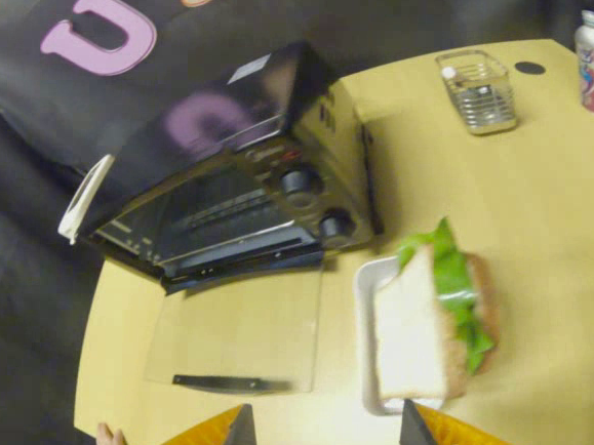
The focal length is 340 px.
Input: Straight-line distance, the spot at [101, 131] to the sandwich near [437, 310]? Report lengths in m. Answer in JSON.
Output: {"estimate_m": 0.988}
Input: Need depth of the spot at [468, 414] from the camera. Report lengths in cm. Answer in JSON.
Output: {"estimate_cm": 21.9}
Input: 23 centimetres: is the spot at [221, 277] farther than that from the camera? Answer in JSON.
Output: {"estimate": true}
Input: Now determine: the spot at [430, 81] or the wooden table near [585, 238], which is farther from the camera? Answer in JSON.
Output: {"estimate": "spot at [430, 81]"}
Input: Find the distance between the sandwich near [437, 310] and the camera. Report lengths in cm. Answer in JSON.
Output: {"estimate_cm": 22.0}
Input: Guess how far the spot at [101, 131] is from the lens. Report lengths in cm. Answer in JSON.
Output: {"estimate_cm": 82.9}
